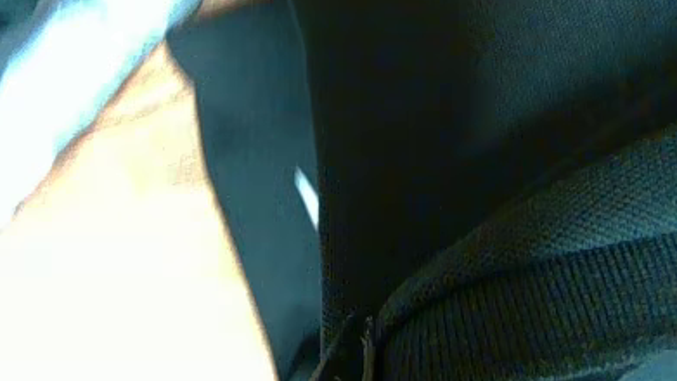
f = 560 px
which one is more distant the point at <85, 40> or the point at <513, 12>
point at <85, 40>

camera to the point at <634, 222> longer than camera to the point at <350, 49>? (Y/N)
N.

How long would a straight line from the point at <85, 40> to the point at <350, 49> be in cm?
9.1

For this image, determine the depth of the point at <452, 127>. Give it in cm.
16.4

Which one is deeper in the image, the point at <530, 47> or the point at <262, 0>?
point at <262, 0>

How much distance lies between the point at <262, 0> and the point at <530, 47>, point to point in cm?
9.6

